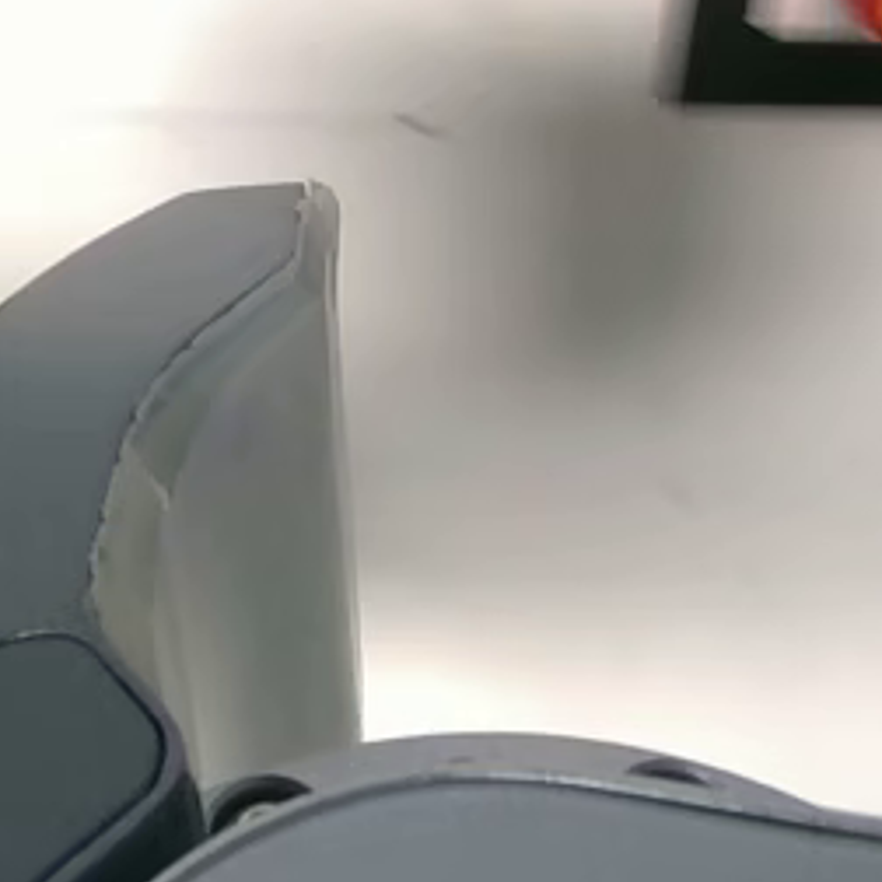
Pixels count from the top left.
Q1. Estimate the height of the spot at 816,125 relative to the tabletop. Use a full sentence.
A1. The spot at 816,125 is 0.0 cm above the tabletop.

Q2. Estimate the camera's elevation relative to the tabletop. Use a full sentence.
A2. The camera is 27.4 cm above the tabletop.

